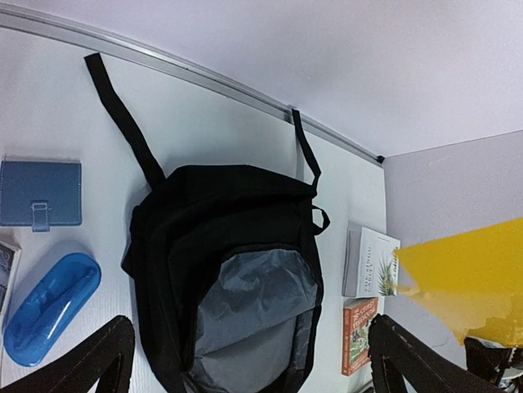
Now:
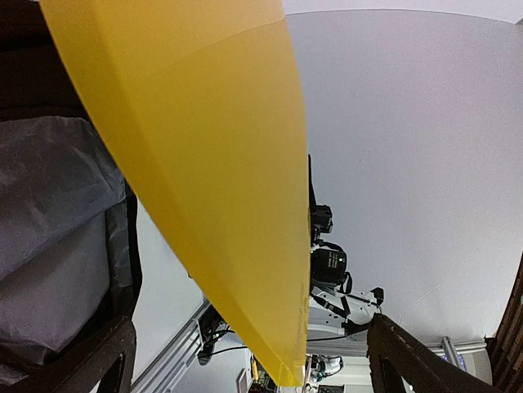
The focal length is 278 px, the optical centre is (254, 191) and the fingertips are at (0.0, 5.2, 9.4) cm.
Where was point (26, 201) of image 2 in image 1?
[256, 302]
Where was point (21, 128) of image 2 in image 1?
[260, 256]
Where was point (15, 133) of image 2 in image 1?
[256, 259]
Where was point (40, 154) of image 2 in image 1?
[268, 273]
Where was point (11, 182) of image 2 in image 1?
[250, 289]
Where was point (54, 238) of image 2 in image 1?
[266, 327]
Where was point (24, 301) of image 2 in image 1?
[232, 365]
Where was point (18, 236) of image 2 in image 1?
[247, 322]
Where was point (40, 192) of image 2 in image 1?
[265, 298]
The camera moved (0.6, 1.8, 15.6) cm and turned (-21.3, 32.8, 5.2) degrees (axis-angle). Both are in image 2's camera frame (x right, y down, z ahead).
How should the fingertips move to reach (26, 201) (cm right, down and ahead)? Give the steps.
In image 1: (256, 302)
Lens distortion: too large to triangulate
Estimated depth ≈ 20.0 cm
Right of the camera ≈ -21.3 cm
Down from the camera ≈ 1.0 cm
Offset = (right, down, depth) − fingertips = (-21.3, 1.0, 20.0) − (0.0, 5.2, 9.4) = (-21.3, -4.2, 10.6) cm
If I closed now, would that point be between the fingertips? no
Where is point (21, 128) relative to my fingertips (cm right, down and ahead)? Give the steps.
In image 1: (260, 256)
Lens distortion: too large to triangulate
Estimated depth ≈ 19.2 cm
Right of the camera ≈ -21.7 cm
Down from the camera ≈ -5.9 cm
Offset = (right, down, depth) − fingertips = (-21.7, -5.9, 19.2) − (0.0, 5.2, 9.4) = (-21.7, -11.1, 9.8) cm
If I closed now, would that point be between the fingertips? no
